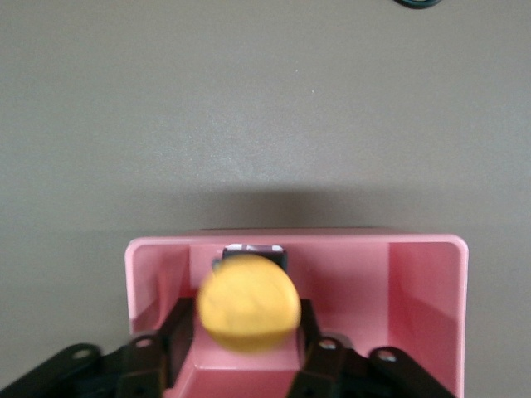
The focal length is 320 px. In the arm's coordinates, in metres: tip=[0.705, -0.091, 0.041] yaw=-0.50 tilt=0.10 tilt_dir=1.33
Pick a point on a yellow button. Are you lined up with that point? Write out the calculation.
Yellow button: at (249, 303)
Where the gripper would land: (246, 317)
Gap right in the picture ≈ 0.004 m
Gap up in the picture ≈ 0.019 m
Picture right, in the arm's axes = (cos(yaw), sin(yaw)) = (cos(-0.50), sin(-0.50)) = (0.878, -0.479)
Picture up, in the arm's axes = (-sin(yaw), cos(yaw)) = (0.479, 0.878)
Move = gap right × picture right + gap up × picture up = 0.004 × (0.878, -0.479) + 0.019 × (0.479, 0.878) = (0.013, 0.015) m
New position = tip + move = (0.705, -0.091) + (0.013, 0.015) = (0.718, -0.076) m
Distance to move = √(0.013² + 0.015²) = 0.01985 m
Lined up (within 0.02 m)? 0.01985 < 0.02, so yes
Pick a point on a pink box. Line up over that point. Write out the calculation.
Pink box: at (415, 282)
Where the gripper would land: (246, 317)
Gap right in the picture ≈ 0.091 m
Gap up in the picture ≈ 0.013 m
Picture right, in the arm's axes = (cos(yaw), sin(yaw)) = (cos(-0.50), sin(-0.50)) = (0.878, -0.479)
Picture up, in the arm's axes = (-sin(yaw), cos(yaw)) = (0.479, 0.878)
Move = gap right × picture right + gap up × picture up = 0.091 × (0.878, -0.479) + 0.013 × (0.479, 0.878) = (0.086, -0.032) m
New position = tip + move = (0.705, -0.091) + (0.086, -0.032) = (0.791, -0.123) m
Distance to move = √(0.086² + (-0.032)²) = 0.092 m
Lined up already (within 0.02 m)? 0.092 ≥ 0.02, so no
